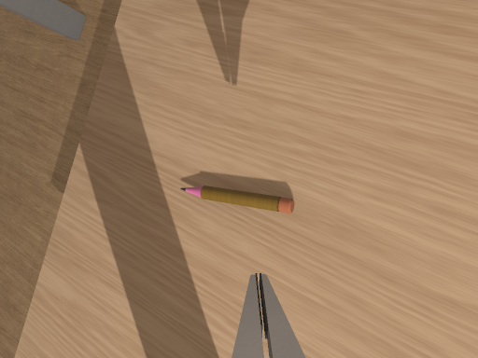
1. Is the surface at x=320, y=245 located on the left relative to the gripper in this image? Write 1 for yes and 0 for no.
0
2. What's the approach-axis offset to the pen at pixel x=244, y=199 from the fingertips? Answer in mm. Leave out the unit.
87
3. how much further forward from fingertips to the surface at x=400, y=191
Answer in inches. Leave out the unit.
2
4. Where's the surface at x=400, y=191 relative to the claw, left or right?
right
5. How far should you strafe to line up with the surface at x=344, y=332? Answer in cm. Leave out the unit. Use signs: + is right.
+6
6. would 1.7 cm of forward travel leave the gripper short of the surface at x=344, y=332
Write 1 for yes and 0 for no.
1
